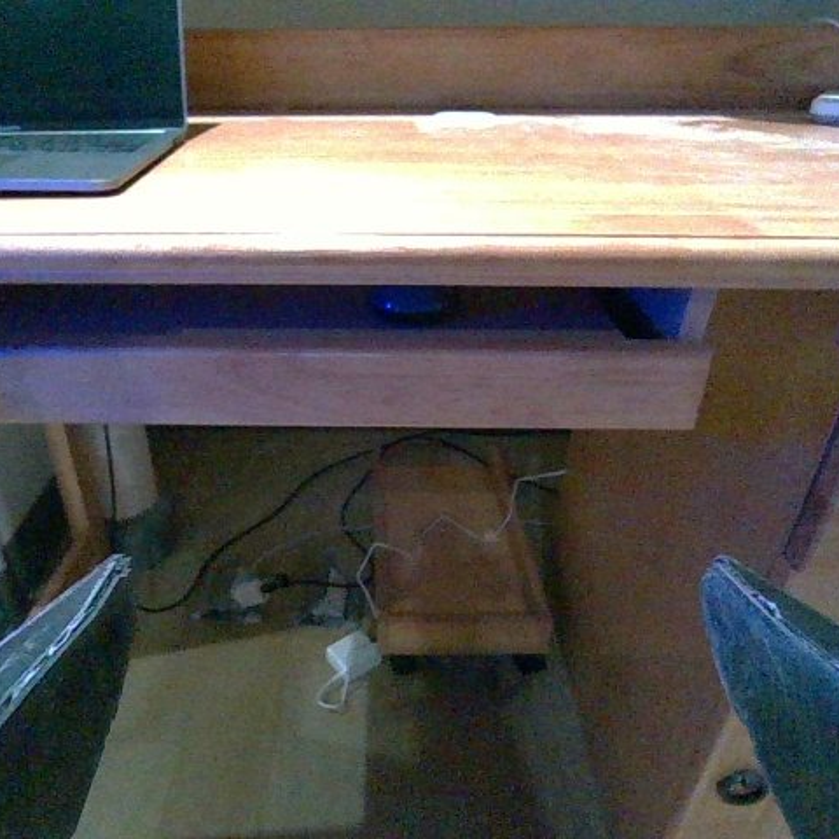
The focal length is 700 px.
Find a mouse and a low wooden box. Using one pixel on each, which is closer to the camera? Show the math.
Mouse: pixel (413, 303), depth ≈ 39.3 cm
Low wooden box: pixel (453, 560), depth ≈ 101.7 cm
Compare the depths: 39.3 < 101.7
Closer: mouse
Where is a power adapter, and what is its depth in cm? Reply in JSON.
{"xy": [348, 656], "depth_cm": 101.7}
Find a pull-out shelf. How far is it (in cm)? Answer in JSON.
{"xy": [289, 374], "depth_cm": 38.2}
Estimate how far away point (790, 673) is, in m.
0.083
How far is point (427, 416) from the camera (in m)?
0.391
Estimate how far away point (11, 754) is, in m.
0.070
